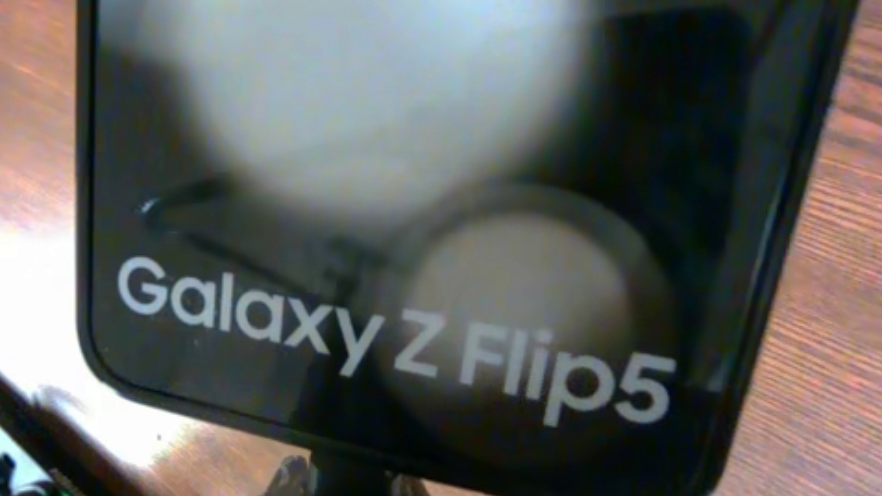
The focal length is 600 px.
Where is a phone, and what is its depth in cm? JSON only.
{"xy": [459, 180], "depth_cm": 5.6}
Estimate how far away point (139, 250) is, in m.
0.066
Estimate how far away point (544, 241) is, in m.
0.055
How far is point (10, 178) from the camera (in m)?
0.440
